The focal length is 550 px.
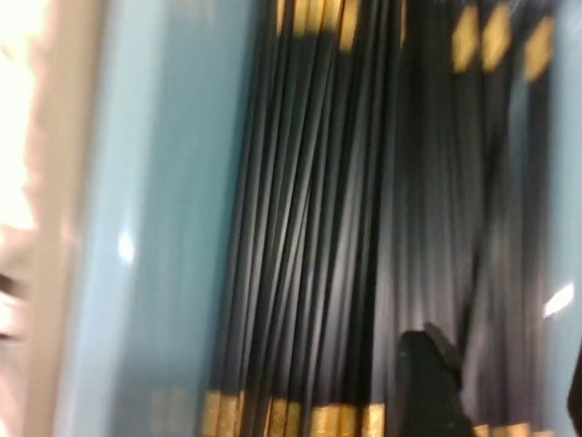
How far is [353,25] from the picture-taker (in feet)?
0.94

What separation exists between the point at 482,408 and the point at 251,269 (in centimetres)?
12.7

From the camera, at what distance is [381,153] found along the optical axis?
279mm

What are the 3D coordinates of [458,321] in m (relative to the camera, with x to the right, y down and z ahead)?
(0.081, 0.050, 0.262)

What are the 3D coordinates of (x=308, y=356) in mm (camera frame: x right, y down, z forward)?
(8, 65, 258)

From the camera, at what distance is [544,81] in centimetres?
28.7

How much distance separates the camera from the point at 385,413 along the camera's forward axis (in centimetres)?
25.4

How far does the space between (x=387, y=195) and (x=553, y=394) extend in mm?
122

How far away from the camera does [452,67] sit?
0.29 metres

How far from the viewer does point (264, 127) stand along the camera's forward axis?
0.899 feet

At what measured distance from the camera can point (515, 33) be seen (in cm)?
28.9

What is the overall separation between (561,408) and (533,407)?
0.044 ft

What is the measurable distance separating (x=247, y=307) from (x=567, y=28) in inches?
8.27

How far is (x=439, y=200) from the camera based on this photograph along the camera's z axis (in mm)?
274

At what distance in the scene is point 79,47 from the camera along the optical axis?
0.21 metres

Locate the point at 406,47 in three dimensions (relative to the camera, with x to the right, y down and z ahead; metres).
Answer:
(0.061, -0.090, 0.289)

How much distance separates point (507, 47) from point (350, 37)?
8.3 centimetres

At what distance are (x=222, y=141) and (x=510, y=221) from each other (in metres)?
0.15
